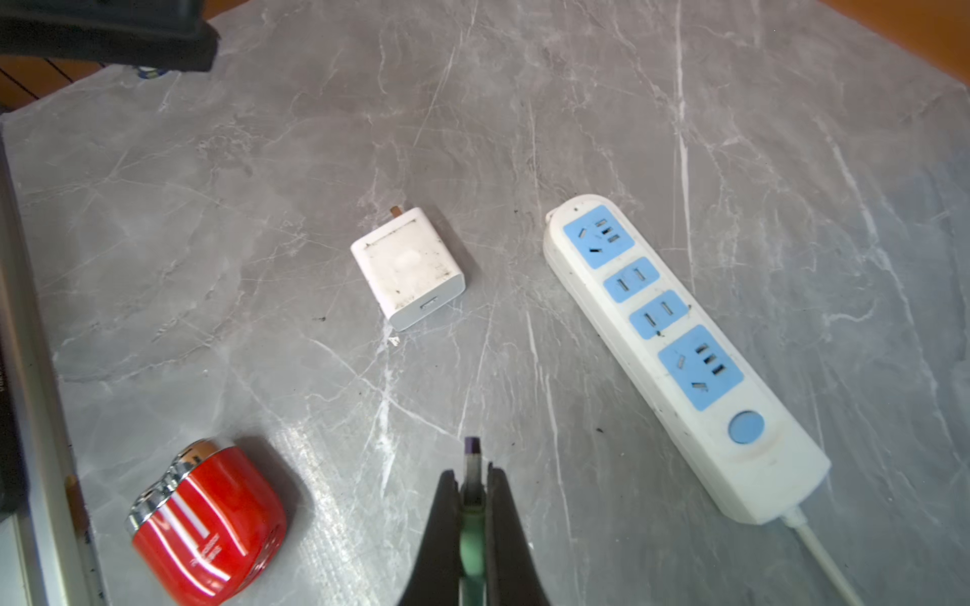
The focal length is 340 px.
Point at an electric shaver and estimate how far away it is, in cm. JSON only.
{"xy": [210, 529], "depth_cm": 16.5}
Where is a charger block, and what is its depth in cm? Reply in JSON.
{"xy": [408, 266], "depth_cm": 21.1}
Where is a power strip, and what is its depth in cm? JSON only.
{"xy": [676, 347], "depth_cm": 19.0}
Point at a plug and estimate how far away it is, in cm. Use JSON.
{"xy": [473, 446], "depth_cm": 9.2}
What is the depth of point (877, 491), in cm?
18.7
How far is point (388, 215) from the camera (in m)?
0.26
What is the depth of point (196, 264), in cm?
25.3
